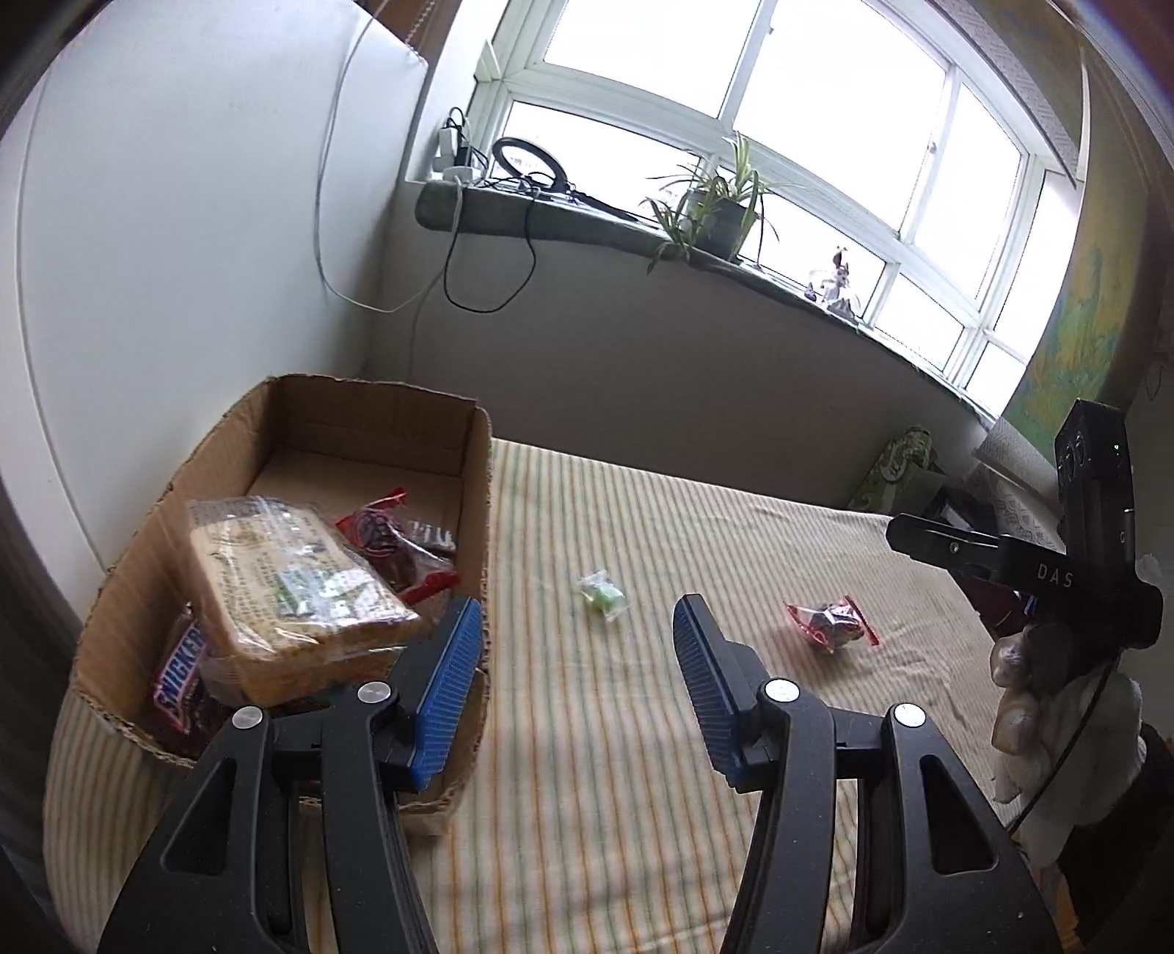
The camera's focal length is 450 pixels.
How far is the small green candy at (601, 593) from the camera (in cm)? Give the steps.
Physical size ≈ 3.2 cm
Edges: (586, 575), (619, 613)
Size in the image = √((619 - 586)² + (613 - 575)²) = 50 px
Distance from the camera = focal length · physical size / size in the image = 450 · 3.2 / 50 = 28.8 cm
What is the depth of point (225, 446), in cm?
21.5
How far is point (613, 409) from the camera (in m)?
0.800
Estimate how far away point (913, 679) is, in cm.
28.7
